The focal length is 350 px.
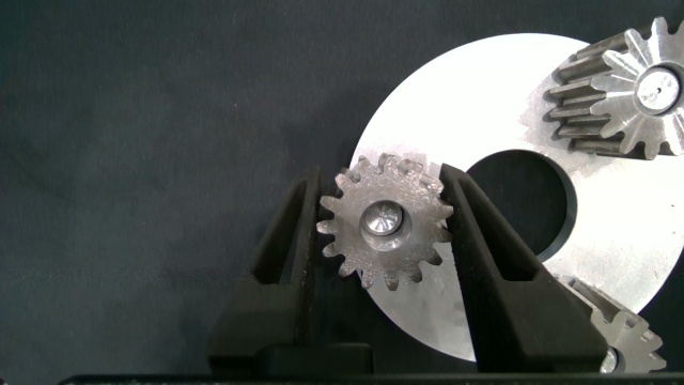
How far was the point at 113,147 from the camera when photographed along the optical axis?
0.164m

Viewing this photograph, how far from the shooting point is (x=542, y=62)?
137mm

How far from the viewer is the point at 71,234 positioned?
173mm

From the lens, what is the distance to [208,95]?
15.6 cm

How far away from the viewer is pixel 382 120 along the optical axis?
14.5 centimetres

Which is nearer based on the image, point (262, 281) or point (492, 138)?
point (262, 281)

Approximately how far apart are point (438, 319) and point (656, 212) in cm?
10.0

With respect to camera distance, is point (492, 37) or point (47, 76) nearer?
point (492, 37)

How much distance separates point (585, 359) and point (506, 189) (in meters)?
0.096

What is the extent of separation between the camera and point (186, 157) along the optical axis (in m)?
0.162

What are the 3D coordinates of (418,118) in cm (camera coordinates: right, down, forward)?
(3.0, -3.1, 14.3)

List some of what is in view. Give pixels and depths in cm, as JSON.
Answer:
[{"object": "round silver plate", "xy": [469, 96], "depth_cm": 14.1}, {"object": "larger gear", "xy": [386, 218], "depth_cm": 10.9}]

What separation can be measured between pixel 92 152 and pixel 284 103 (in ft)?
0.321

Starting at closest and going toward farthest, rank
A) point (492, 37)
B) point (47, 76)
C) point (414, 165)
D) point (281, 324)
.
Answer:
point (281, 324), point (414, 165), point (492, 37), point (47, 76)

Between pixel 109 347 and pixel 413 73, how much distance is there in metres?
0.204

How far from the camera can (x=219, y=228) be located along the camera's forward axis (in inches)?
6.52

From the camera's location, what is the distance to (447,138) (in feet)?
0.472

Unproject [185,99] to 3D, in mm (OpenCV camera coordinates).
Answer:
(-74, -42, 158)
